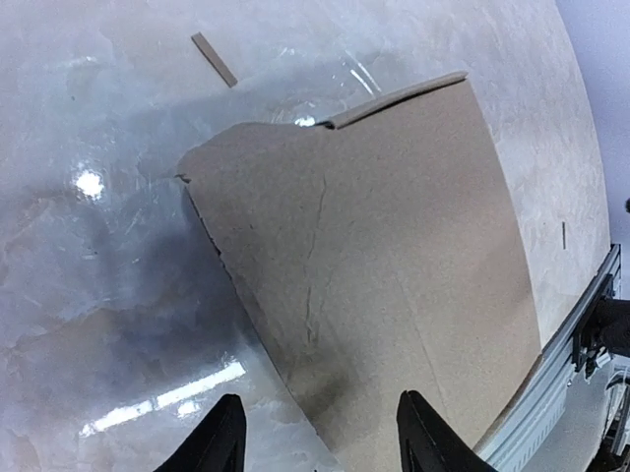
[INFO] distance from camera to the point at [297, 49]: 157 millimetres.
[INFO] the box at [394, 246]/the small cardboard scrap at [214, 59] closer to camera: The box.
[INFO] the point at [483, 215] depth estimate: 142 millimetres.
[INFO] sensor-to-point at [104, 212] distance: 116 millimetres.
